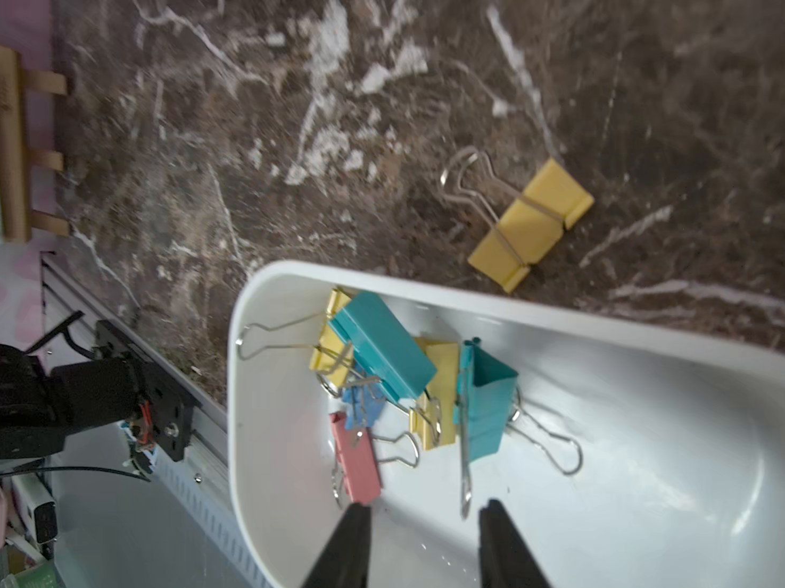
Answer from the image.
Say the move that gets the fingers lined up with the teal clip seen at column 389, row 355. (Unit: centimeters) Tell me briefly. Jog 1.4 centimetres left and 0.4 centimetres up.
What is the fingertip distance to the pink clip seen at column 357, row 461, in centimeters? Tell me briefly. About 13.2 centimetres.
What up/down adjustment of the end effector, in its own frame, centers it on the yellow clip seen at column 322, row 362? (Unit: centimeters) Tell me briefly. It's 2.9 centimetres down.
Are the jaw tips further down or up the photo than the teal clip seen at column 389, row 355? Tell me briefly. The jaw tips are further down in the photo.
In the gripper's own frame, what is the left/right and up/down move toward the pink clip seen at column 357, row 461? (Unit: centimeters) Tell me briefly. Move the gripper 3.9 centimetres left and 8.2 centimetres down.
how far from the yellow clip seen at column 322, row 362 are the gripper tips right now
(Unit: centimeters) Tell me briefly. About 13.6 centimetres.
